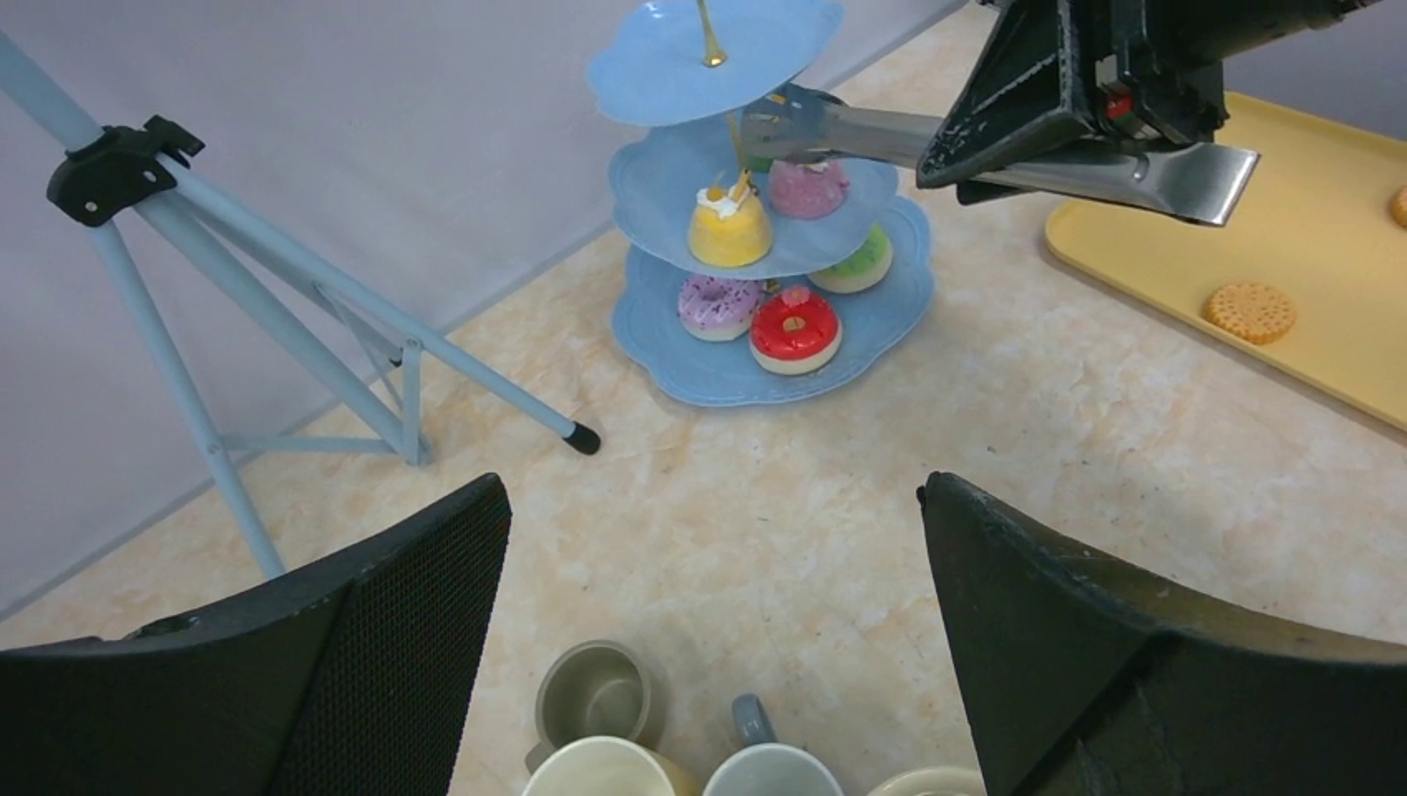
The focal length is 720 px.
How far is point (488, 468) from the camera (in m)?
0.564
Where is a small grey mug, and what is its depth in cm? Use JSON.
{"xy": [603, 692], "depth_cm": 43.3}
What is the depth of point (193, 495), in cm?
64.1
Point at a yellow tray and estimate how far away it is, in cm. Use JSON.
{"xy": [1311, 239], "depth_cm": 49.6}
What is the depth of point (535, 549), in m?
0.513
